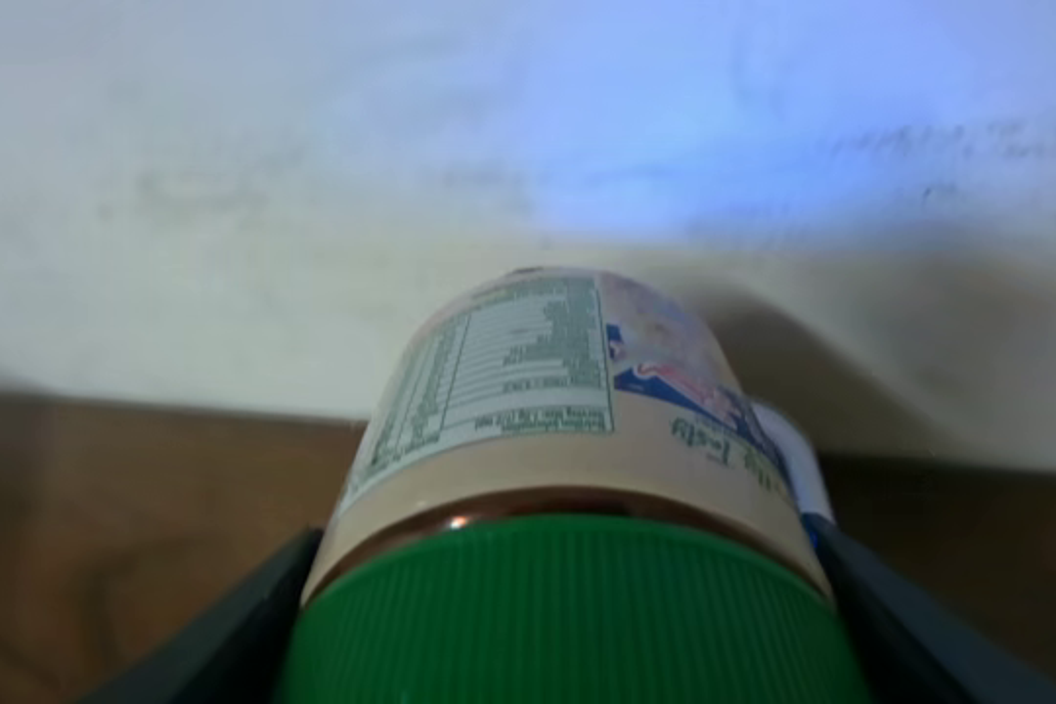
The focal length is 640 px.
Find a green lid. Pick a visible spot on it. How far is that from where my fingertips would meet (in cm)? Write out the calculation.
Where the fingertips would meet: pixel (552, 582), depth ≈ 9.5 cm
Green lid: pixel (583, 609), depth ≈ 5.6 cm
Ahead = object depth - fingertip depth = 5.6 - 9.5 = -3.9 cm
Right of the fingertips ≈ 0.3 cm
Down from the fingertips ≈ -1.2 cm
Total distance = √(ahead² + right² + down²) = √((-3.9)² + 0.3² + (-1.2)²) = 4.1 cm
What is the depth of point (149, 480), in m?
0.358
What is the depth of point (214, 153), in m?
0.217
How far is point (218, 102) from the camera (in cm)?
19.9
